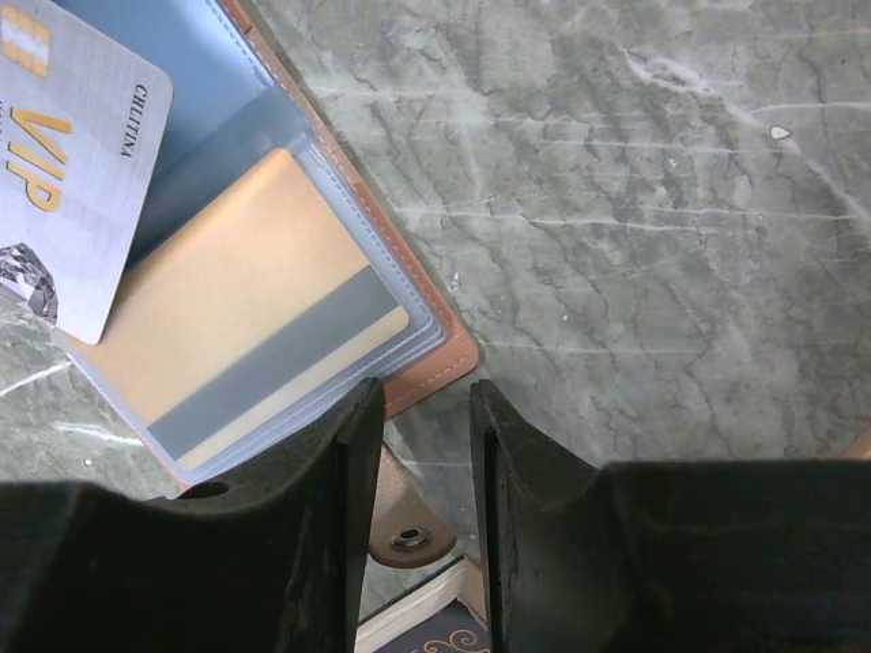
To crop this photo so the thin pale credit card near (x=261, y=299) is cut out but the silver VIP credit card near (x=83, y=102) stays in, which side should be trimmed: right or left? Right.
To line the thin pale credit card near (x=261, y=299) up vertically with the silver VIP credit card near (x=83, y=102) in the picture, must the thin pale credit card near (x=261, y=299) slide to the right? No.
